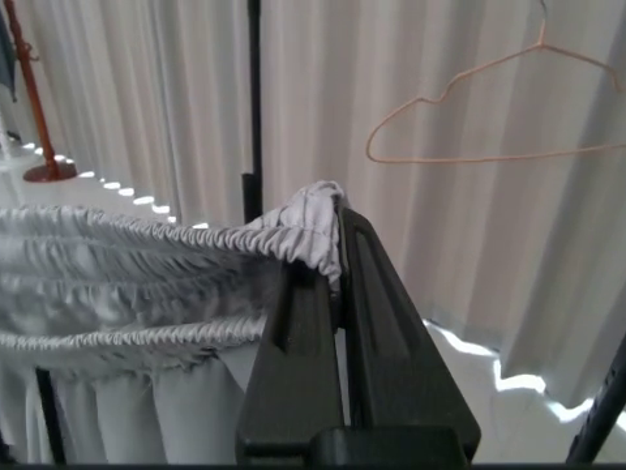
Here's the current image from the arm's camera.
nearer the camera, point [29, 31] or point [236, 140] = Point [236, 140].
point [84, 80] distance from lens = 8.0 feet.
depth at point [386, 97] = 4.5 feet.
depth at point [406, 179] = 4.7 feet.
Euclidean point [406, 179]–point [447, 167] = 0.5 feet.
